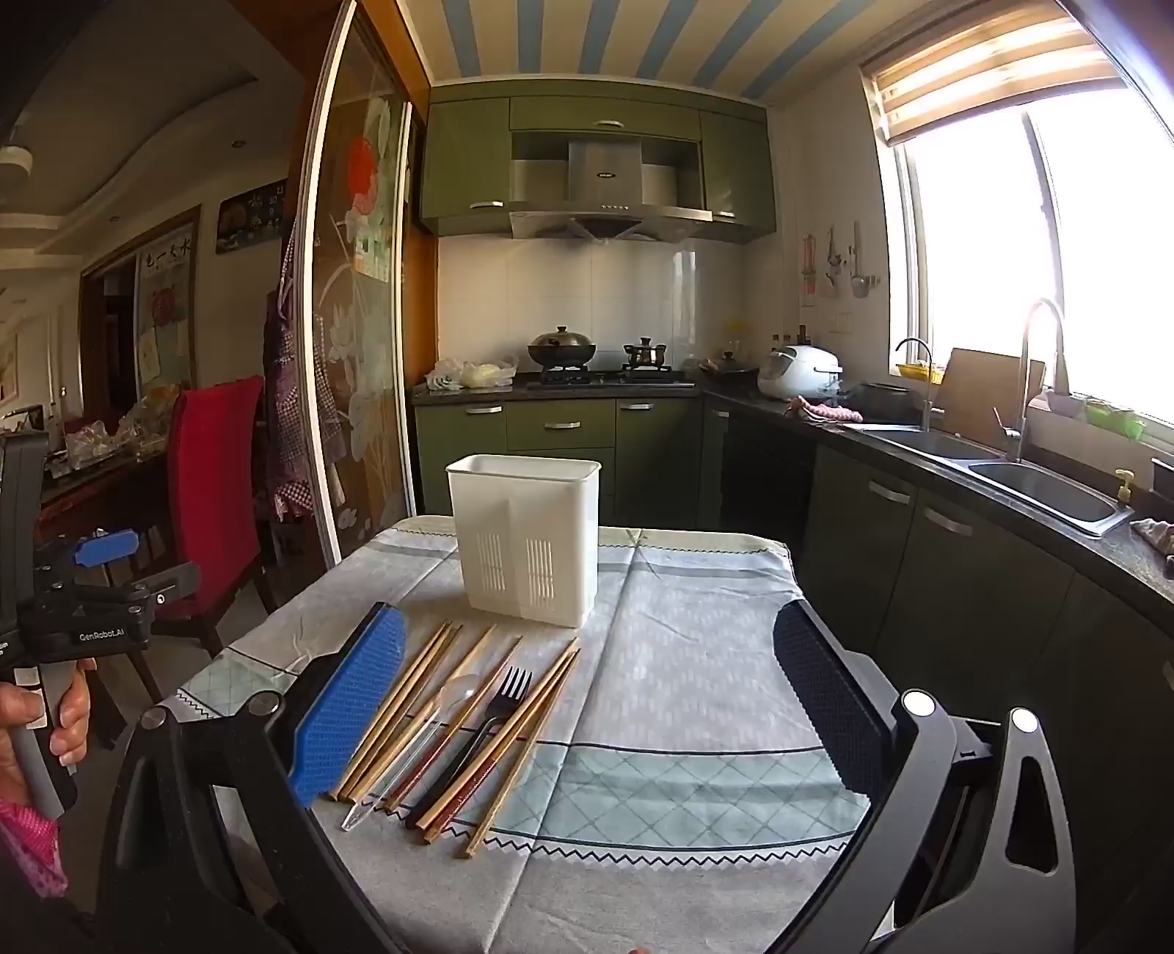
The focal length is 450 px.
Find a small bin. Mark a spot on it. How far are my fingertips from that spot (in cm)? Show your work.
Where the fingertips would meet: at (586, 609), depth: about 12.9 cm
Small bin: at (527, 514), depth: about 40.7 cm
Forward = object depth - fingertip depth = 40.7 - 12.9 = 27.8 cm
Right of the fingertips: about -5.1 cm
Down from the fingertips: about -0.9 cm
Total distance = sqrt(forward^2 + right^2 + down^2) = sqrt(27.8^2 + (-5.1)^2 + (-0.9)^2) = 28.3 cm
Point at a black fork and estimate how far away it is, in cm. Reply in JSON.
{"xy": [515, 684], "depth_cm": 35.0}
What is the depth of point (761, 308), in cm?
218.0
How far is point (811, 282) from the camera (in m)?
1.782
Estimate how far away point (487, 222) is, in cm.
191.1
